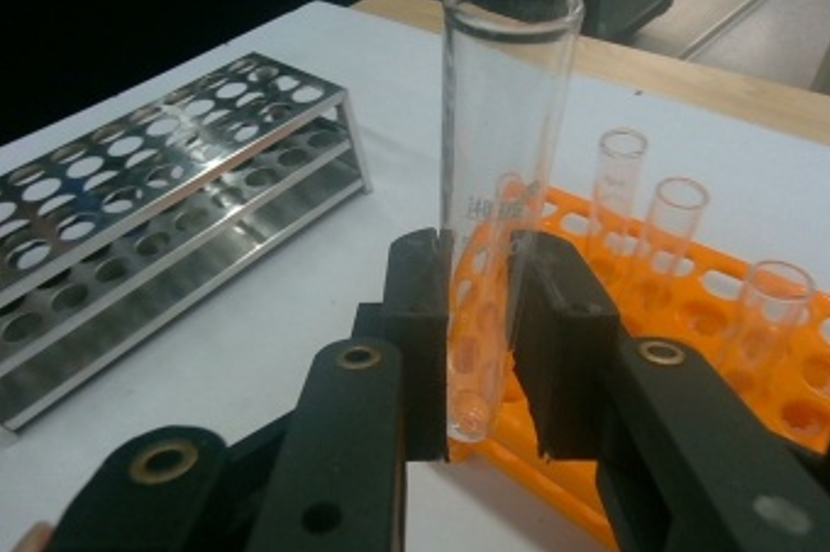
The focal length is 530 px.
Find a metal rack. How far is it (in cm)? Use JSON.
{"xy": [89, 243], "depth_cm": 24.0}
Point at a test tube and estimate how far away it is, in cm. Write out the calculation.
Pixel: (623, 142)
Endpoints: (593, 204), (631, 209)
Size in pixels = sqrt((631 - 593)^2 + (209 - 204)^2) = 38 px
Physical size ≈ 1.4 cm
Distance = focal length * physical size / size in pixels = 530 * 1.4 / 38 = 19.5 cm
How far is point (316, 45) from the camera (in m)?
0.517
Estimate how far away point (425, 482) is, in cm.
22.3
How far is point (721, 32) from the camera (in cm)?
186.7
